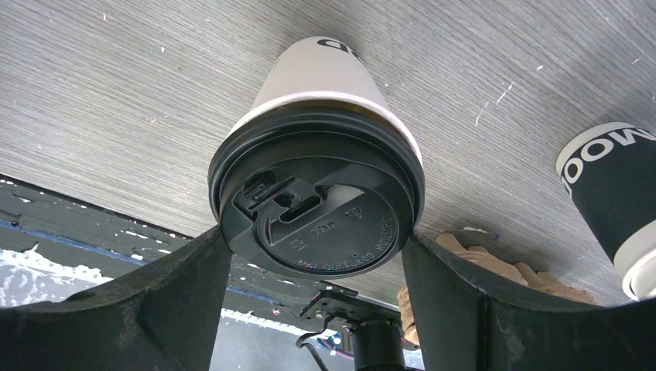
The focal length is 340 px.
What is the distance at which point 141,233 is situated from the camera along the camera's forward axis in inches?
13.04

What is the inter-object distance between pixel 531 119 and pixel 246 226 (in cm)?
23.3

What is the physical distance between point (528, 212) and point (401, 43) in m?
0.215

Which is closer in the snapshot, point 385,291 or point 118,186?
point 118,186

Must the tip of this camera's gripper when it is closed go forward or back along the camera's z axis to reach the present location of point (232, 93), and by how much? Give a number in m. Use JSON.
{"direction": "forward", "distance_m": 0.084}

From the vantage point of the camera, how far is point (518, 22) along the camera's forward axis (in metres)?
0.205

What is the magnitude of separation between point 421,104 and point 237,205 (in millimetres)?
171

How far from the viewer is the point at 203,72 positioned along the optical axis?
0.732 feet

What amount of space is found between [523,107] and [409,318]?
20.1cm

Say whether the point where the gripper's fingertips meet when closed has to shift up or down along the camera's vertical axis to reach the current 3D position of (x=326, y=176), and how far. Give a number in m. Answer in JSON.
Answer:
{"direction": "up", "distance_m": 0.022}

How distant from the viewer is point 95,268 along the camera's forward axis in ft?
1.181

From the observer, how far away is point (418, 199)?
0.430 feet

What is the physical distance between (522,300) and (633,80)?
0.860 ft

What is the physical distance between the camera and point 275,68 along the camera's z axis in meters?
0.185

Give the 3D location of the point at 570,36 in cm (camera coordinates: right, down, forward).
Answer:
(15.7, -9.8, 21.1)

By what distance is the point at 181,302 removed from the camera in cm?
9.3

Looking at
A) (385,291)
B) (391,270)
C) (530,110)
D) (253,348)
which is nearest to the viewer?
(530,110)

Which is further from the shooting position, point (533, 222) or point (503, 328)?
point (533, 222)

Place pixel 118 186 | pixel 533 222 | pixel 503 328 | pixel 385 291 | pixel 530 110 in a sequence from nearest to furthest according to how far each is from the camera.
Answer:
pixel 503 328 < pixel 530 110 < pixel 118 186 < pixel 533 222 < pixel 385 291

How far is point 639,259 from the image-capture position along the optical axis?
192mm

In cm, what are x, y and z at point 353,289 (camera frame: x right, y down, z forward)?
(3.6, 12.1, 40.6)

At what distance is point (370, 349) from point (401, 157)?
1.129 feet

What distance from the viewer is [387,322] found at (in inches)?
16.76

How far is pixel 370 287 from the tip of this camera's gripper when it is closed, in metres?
0.277

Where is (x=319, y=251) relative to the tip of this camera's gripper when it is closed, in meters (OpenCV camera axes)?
(0.001, 0.008, -0.010)

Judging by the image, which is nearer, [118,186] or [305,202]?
[305,202]

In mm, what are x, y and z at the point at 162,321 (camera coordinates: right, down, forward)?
(-40, 33, 82)
